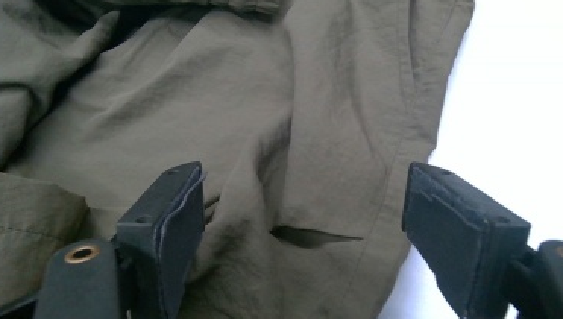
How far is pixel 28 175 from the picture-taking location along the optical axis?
0.18 metres

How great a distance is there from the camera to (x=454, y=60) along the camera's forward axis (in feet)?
0.63

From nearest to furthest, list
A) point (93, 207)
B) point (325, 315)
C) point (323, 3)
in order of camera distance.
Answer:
point (325, 315) < point (93, 207) < point (323, 3)

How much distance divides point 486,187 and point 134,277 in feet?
0.50

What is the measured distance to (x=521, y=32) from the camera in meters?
0.20

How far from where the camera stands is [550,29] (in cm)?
20.0

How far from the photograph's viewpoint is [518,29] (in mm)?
205

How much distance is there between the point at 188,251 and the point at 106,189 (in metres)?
0.12

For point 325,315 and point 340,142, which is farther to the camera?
point 340,142

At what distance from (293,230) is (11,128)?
171 millimetres

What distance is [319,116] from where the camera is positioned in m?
0.19

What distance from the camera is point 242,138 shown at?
192mm

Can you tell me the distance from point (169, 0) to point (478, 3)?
0.21 meters

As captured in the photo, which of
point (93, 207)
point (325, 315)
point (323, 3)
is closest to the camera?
point (325, 315)

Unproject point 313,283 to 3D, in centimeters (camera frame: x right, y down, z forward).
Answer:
(1.3, 5.2, 13.9)

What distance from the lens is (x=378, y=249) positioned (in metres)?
0.14

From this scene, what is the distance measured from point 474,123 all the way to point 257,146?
0.371 ft

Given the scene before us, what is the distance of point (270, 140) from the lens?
0.18m

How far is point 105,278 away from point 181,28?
0.703 feet

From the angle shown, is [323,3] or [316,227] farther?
[323,3]

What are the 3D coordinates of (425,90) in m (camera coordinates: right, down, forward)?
(0.081, -0.039, 0.187)

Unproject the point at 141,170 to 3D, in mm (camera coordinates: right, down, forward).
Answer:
(-81, 7, 190)
